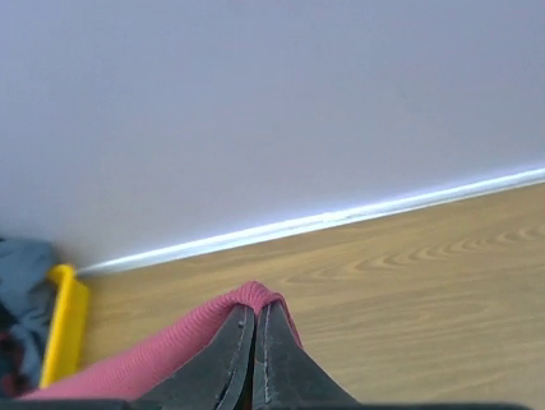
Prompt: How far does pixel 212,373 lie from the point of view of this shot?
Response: 0.088 meters.

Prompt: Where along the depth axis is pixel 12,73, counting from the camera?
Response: 0.462 meters.

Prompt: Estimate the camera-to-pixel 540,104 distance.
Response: 0.500 meters.

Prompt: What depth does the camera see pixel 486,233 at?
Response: 0.572 meters.

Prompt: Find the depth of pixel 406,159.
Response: 0.573 meters.

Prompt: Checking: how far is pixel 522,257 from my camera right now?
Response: 0.542 meters.

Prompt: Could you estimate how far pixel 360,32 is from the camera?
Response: 0.427 meters.

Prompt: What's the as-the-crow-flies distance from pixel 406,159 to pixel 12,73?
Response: 0.406 meters.

